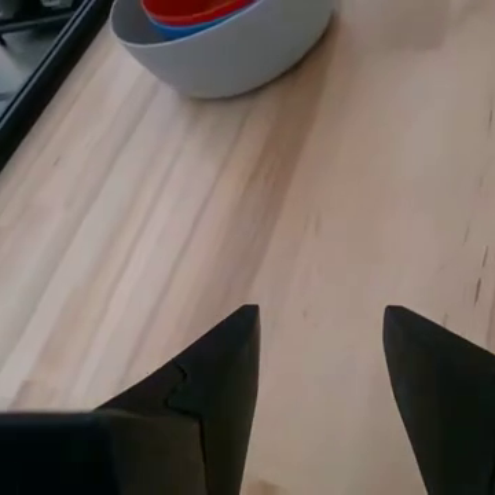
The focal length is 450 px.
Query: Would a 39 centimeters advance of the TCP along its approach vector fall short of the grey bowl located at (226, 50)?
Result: no
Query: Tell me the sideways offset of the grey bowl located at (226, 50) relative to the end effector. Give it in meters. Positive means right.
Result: -0.05
